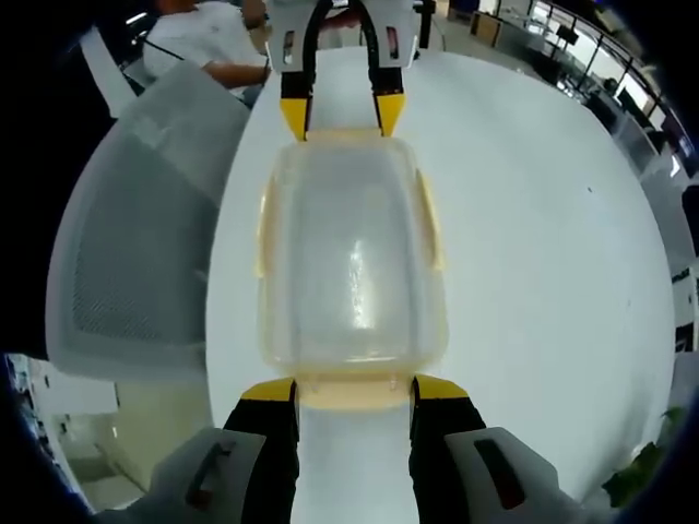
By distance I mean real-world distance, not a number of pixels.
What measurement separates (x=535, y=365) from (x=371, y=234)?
216 mm

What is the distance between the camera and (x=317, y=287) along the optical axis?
179 mm

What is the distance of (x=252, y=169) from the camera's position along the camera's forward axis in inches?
10.21

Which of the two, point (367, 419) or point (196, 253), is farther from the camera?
point (196, 253)

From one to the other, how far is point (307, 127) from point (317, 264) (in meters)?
0.115

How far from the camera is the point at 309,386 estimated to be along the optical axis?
10.8 cm

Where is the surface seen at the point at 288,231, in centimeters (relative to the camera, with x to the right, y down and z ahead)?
(-5.6, -3.3, 19.6)

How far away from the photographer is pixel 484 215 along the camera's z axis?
0.723 ft

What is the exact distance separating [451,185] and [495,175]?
74 millimetres

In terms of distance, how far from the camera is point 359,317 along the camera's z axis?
0.555 feet

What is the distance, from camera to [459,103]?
0.289 metres

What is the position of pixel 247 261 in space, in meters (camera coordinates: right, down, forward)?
(-0.109, -0.008, 0.221)

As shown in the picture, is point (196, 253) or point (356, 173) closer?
point (356, 173)

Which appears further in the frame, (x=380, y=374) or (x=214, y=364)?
(x=214, y=364)

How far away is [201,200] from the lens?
0.834ft

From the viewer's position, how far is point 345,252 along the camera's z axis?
0.612ft

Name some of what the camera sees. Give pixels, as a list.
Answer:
- grey mesh office chair (131, 251)
- clear plastic container (350, 262)

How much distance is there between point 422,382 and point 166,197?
12.28 inches
